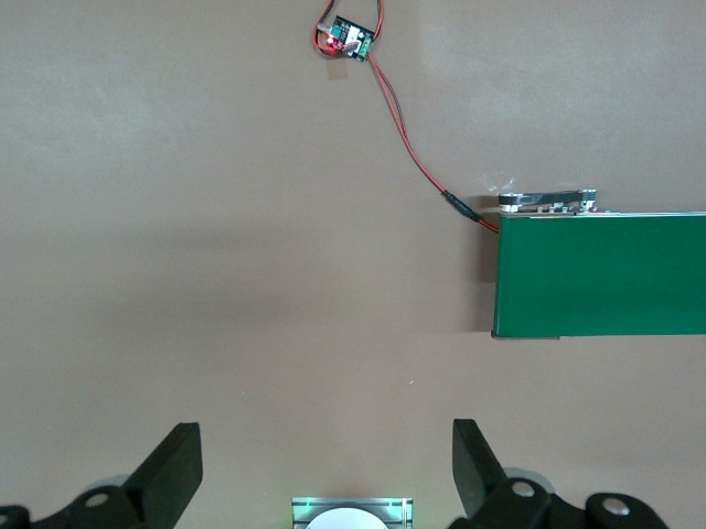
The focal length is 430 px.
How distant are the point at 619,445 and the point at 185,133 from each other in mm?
765

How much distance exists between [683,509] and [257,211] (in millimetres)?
799

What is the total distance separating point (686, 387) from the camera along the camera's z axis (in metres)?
0.616

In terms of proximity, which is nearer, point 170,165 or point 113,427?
point 170,165

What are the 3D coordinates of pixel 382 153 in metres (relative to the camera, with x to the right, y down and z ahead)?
(0.033, -0.146, 0.540)

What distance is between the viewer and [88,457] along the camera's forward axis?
0.676m

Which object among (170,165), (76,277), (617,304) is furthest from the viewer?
(76,277)

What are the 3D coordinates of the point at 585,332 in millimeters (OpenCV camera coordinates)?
(279, 77, 519)

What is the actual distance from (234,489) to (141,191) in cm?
48.4

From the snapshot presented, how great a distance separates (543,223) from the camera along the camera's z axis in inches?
19.28

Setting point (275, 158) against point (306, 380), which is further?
point (306, 380)

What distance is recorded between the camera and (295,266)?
0.583 metres

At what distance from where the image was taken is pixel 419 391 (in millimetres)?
629

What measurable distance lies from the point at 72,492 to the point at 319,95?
735 mm

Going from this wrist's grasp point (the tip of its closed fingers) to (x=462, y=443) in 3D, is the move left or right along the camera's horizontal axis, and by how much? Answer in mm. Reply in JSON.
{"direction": "right", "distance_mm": 44}

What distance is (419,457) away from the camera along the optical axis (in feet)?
2.164

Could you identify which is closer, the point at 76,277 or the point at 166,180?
the point at 166,180

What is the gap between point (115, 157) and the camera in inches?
21.63

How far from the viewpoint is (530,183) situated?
1.790 ft

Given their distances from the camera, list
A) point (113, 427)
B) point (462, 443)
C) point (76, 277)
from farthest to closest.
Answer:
point (113, 427) > point (76, 277) > point (462, 443)

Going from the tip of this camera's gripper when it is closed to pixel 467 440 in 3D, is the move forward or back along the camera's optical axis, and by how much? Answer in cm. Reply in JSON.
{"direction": "back", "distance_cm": 3.1}

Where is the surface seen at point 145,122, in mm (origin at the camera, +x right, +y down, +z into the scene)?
(-268, -186, 537)

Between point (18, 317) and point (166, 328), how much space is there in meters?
0.217

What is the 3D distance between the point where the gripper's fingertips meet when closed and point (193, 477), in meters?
0.050

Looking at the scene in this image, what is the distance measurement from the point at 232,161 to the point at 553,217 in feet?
1.305

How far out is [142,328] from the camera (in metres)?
0.613

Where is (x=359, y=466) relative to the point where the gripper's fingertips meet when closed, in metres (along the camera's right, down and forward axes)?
(0.014, 0.247, 0.503)
